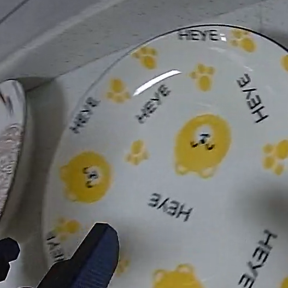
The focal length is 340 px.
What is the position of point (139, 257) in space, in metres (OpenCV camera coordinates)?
(-0.006, 0.075, 0.218)

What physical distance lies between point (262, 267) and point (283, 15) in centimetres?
16.5

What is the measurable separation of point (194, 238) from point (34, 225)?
181 mm

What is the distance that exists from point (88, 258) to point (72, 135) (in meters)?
0.19

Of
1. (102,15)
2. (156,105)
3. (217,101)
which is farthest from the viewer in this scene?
(102,15)

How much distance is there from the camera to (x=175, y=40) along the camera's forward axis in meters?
0.24

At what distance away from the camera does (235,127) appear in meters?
0.20

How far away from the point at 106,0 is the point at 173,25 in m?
0.07

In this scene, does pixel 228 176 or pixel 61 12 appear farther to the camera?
pixel 61 12

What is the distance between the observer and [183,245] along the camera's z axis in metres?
0.20

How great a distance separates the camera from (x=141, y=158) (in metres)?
0.24

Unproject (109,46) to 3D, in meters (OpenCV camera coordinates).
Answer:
(-0.036, -0.095, 0.325)

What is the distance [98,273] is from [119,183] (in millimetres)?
144

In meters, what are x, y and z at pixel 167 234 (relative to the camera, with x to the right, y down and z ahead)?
(0.014, 0.057, 0.209)

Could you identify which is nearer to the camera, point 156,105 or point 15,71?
point 156,105

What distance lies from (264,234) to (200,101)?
99 mm

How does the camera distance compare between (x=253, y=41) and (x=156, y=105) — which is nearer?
(x=253, y=41)

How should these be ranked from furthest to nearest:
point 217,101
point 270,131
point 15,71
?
1. point 15,71
2. point 217,101
3. point 270,131

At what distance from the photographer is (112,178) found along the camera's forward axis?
256 mm

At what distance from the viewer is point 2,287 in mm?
323

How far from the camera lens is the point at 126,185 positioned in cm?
24.5

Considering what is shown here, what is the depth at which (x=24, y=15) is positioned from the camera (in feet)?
1.07

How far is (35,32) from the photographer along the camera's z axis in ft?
1.14
